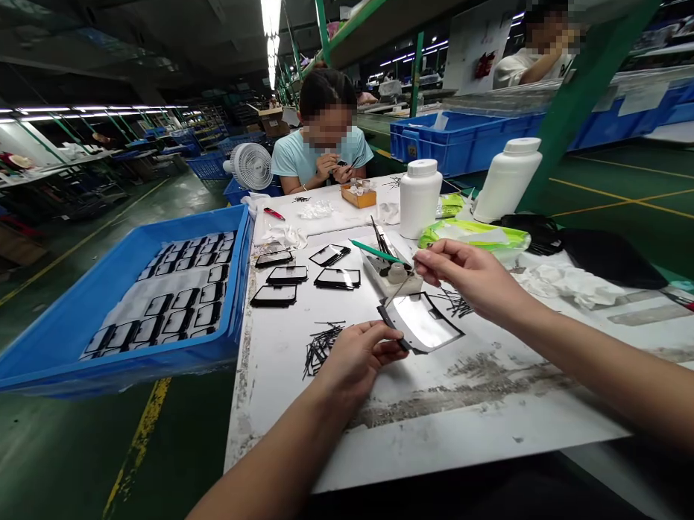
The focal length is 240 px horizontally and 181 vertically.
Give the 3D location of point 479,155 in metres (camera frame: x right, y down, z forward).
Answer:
(0.394, -0.417, 0.754)

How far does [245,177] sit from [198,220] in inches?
20.45

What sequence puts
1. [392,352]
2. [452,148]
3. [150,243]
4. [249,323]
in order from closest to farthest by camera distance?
[392,352]
[249,323]
[452,148]
[150,243]

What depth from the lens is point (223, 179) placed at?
3.253m

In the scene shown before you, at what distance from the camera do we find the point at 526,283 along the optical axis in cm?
38.5

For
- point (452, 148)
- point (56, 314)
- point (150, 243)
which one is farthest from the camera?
point (150, 243)

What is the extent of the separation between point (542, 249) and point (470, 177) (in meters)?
0.473

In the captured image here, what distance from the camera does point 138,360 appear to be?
37.6 centimetres

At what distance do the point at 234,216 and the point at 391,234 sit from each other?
617mm

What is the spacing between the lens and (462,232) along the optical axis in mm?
434

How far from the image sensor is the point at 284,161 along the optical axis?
90.1 centimetres

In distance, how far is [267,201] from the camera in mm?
801

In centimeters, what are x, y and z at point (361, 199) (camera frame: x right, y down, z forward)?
(3.8, -22.4, 66.3)

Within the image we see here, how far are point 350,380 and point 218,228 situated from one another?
901 millimetres

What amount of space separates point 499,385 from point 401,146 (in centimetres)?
102.6

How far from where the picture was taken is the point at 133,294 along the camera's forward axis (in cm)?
64.2

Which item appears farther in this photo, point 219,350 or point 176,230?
point 176,230

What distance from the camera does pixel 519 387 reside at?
0.274 m

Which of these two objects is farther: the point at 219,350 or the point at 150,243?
the point at 150,243

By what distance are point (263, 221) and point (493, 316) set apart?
2.087ft

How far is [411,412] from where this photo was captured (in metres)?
0.260

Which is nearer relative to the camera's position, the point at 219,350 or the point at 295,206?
the point at 219,350

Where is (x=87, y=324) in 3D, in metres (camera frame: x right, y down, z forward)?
(-0.670, 0.220, 0.547)
